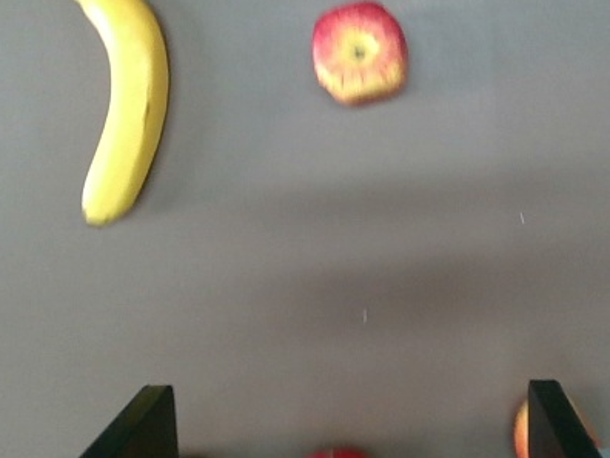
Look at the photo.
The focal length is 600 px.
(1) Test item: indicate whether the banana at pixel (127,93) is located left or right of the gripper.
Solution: Left
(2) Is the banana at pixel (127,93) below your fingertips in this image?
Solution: Nope
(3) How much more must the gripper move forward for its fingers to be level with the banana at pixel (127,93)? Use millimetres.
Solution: About 280 millimetres
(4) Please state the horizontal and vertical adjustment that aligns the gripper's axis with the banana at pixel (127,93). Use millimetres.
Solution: 185 millimetres left, then 94 millimetres up
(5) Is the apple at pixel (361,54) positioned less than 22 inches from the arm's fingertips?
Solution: Yep
